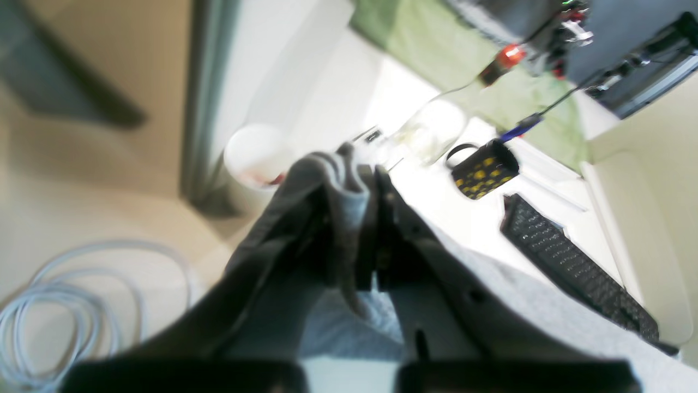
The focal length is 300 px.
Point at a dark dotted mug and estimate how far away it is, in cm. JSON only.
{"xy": [488, 168], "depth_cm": 52.3}
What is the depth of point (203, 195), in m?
0.36
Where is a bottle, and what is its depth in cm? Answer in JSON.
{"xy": [427, 134], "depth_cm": 54.7}
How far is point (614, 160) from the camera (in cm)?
85.9
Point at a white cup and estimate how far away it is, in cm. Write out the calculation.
Position in the image: (260, 156)
Opposite edges: (229, 201), (276, 128)
Span in the image = sqrt((276 - 229)^2 + (201 - 128)^2) = 87 px
Real span ≈ 10.8 cm
Depth = focal length * real span / span in the image = 300 * 10.8 / 87 = 37.2 cm
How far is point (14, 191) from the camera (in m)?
0.29
